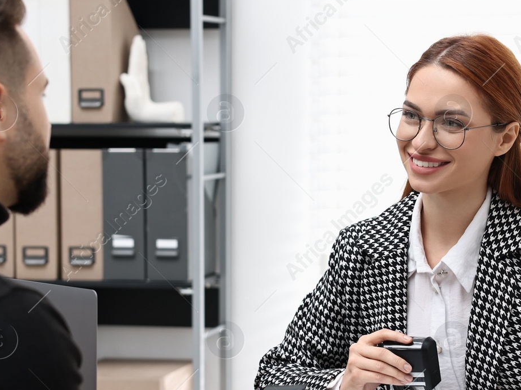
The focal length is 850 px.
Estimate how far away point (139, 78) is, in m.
2.879
